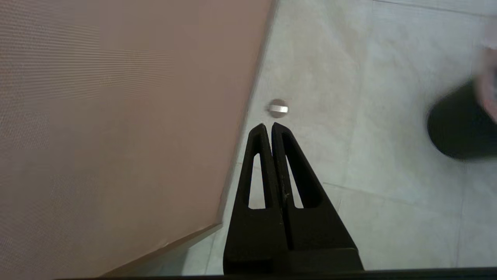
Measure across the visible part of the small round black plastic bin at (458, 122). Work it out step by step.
Actual size ≈ 16.4 cm
Edges: (445, 97), (477, 157)
Apparent size = √((477 − 445)² + (157 − 97)²) = 68 px
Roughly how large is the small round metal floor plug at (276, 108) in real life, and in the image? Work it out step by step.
Actual size ≈ 6.1 cm
Edges: (270, 115), (284, 101)
Apparent size = √((284 − 270)² + (115 − 101)²) = 20 px
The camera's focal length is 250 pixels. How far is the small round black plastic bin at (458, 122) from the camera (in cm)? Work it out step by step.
Depth = focal length × actual size ÷ apparent size = 250 × 16.4 ÷ 68 = 60.3 cm
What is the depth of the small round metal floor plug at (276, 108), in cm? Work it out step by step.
Depth = focal length × actual size ÷ apparent size = 250 × 6.1 ÷ 20 = 76.2 cm
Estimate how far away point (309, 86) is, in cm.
76.8
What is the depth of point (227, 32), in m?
0.493
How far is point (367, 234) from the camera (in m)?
0.657
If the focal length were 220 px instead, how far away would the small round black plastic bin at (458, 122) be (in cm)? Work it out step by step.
Depth = focal length × actual size ÷ apparent size = 220 × 16.4 ÷ 68 = 53.1 cm
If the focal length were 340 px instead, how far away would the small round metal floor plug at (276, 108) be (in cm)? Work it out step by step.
Depth = focal length × actual size ÷ apparent size = 340 × 6.1 ÷ 20 = 103.7 cm
